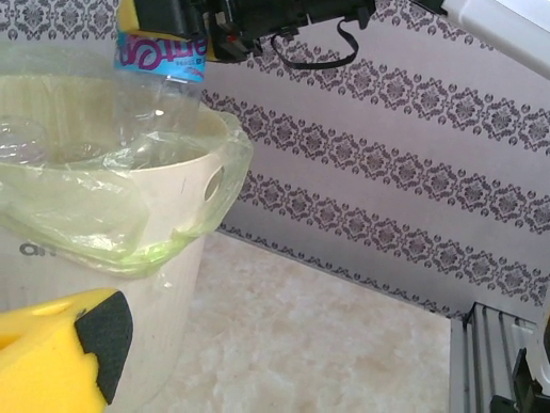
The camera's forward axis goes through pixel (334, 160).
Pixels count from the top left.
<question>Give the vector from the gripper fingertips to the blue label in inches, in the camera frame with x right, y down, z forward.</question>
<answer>-5.5, -4.8, 10.2</answer>
